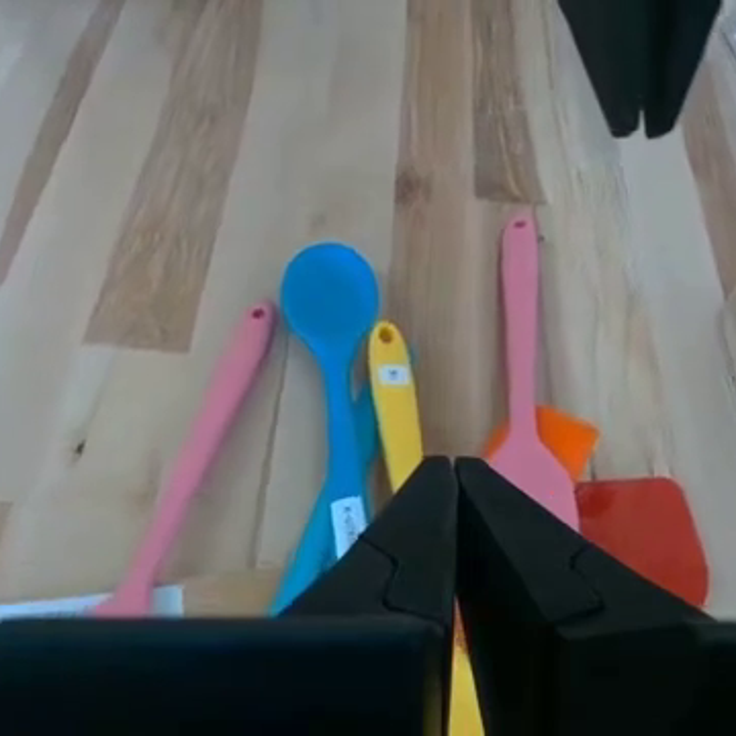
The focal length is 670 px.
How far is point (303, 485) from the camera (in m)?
0.270
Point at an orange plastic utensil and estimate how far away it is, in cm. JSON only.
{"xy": [638, 522], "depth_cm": 27.0}
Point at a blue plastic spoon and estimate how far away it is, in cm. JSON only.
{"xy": [330, 283], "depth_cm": 30.5}
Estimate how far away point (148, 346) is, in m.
0.295
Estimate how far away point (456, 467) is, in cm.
10.1
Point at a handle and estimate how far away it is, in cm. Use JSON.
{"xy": [520, 248], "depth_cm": 33.9}
